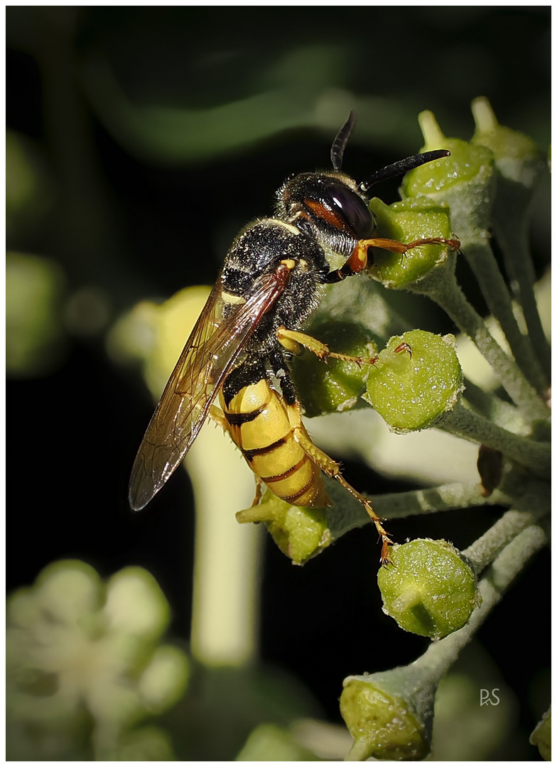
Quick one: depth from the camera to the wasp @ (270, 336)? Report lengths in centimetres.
5.1
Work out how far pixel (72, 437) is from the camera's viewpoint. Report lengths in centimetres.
6.5
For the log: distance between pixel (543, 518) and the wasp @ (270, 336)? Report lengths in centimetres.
1.3
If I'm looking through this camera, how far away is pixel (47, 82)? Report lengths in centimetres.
6.4
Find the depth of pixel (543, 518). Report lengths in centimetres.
4.9
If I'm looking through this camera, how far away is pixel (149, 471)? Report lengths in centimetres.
4.9
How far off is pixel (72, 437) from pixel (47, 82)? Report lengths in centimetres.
1.8
